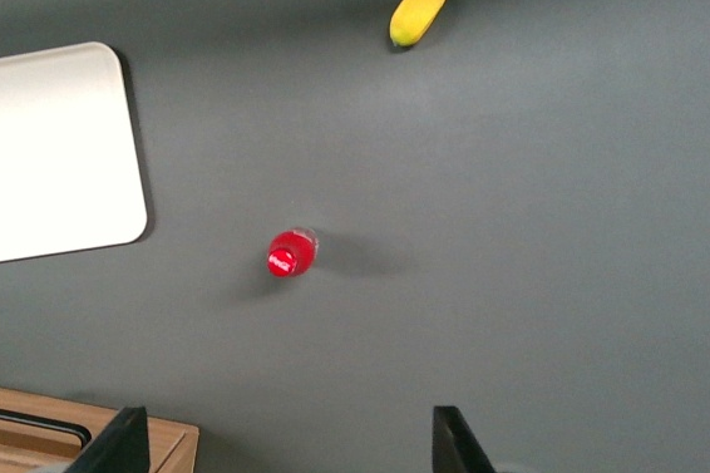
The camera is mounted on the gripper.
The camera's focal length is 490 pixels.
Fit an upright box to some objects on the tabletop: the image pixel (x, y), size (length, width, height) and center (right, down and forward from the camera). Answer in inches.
1. red bottle: [292, 251], [1.9, 1.6, 7.0], [-2.7, 0.5, 21.9] in

